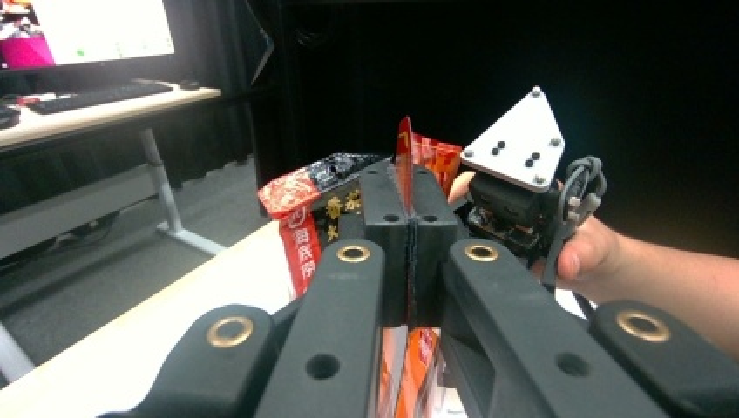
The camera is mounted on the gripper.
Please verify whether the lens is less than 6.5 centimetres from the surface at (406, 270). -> No
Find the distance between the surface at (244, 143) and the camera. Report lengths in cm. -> 273.6 centimetres
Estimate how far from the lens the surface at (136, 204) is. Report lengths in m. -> 2.248 metres
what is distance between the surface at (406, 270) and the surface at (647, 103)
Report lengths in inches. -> 29.6 inches
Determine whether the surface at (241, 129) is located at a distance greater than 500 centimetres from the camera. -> No
